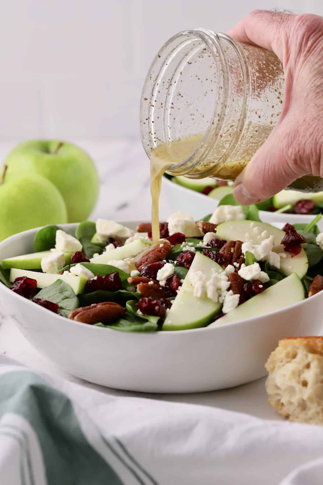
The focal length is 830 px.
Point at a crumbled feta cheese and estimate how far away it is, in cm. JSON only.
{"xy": [227, 214], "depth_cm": 55.3}
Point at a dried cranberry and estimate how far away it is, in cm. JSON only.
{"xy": [104, 283], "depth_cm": 46.6}
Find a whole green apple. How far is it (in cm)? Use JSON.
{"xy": [58, 172], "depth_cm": 73.1}
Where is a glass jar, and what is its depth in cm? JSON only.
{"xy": [211, 104], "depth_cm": 52.0}
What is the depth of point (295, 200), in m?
0.672
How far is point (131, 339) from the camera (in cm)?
41.8
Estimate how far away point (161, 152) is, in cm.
52.0
